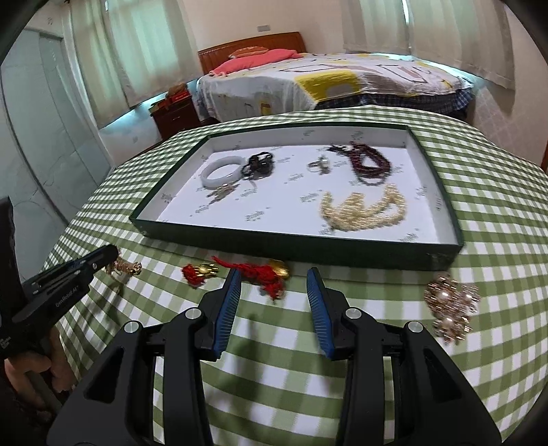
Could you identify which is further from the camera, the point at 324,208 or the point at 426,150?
the point at 426,150

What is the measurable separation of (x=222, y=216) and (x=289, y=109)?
1.514ft

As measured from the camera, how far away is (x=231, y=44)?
69.78 inches

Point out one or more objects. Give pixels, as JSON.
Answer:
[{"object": "gold chain", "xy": [125, 267]}, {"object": "pearl strand", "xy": [363, 209]}, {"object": "red cord ornament", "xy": [255, 271]}]

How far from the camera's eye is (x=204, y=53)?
1722 mm

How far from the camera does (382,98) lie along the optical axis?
57.6 cm

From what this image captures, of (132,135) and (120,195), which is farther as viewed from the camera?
(132,135)

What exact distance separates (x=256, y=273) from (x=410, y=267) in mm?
120

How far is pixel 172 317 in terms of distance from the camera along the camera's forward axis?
5.95 inches

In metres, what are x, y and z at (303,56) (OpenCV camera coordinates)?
(0.317, -1.755, 1.737)

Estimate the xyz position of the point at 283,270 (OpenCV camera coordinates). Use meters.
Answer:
(0.007, 0.037, 0.157)

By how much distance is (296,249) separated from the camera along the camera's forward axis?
153 millimetres

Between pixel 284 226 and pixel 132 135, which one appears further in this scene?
pixel 132 135

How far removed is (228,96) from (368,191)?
3.696 ft

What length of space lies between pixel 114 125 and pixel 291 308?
8.948 ft

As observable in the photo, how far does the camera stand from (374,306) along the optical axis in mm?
127

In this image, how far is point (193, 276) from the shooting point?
0.547 ft

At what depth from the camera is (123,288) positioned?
0.599ft
